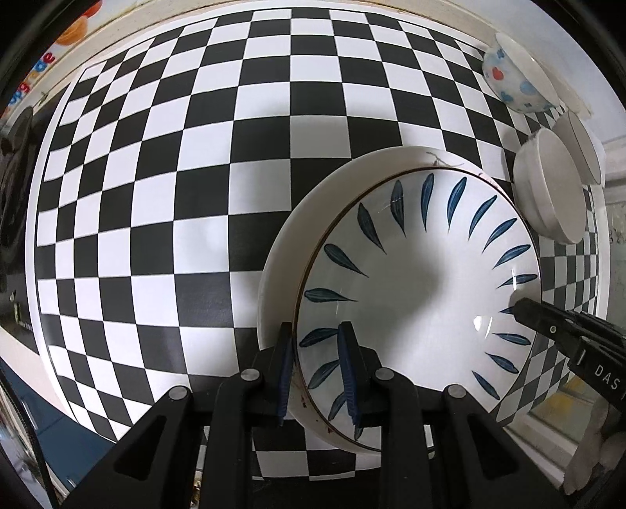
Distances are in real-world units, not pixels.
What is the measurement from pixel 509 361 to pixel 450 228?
12.0cm

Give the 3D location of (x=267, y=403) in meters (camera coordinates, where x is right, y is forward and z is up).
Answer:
(-0.015, 0.067, -0.045)

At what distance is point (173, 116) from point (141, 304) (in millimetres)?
154

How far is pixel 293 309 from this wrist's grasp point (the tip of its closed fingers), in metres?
0.03

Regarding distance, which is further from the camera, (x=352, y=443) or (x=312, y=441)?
(x=312, y=441)

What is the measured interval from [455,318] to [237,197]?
168 mm

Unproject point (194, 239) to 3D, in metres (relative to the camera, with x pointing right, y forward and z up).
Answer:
(-0.082, 0.148, 0.017)

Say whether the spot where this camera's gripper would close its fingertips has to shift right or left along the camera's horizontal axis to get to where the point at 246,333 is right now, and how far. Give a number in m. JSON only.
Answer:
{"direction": "left", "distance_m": 0.046}

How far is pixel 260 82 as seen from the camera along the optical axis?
15.0 cm

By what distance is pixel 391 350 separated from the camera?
132 millimetres

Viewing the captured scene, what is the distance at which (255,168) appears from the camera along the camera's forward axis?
15.1 cm

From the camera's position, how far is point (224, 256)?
0.492 feet

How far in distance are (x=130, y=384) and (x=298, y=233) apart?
199 mm

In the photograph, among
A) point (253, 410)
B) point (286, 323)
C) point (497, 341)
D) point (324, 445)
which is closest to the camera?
point (253, 410)

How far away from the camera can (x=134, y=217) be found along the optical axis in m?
0.14

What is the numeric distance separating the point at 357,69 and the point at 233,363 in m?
0.26

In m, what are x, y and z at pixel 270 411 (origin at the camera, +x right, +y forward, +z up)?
(-0.014, 0.064, -0.046)

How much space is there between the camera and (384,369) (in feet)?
0.25

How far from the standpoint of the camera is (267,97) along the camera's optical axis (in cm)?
15.0

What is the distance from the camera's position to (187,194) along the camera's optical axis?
0.15m

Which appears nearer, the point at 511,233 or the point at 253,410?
the point at 253,410

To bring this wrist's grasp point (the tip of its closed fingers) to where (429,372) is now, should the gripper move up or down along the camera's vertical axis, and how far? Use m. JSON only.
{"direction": "down", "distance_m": 0.036}

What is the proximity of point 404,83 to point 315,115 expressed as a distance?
9.5 centimetres

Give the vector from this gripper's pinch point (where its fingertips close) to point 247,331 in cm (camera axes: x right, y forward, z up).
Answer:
(-4.5, 2.1, -1.0)

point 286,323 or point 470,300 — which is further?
point 470,300

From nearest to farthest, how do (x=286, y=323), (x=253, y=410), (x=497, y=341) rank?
(x=253, y=410)
(x=286, y=323)
(x=497, y=341)

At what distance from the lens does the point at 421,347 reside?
13.4 cm
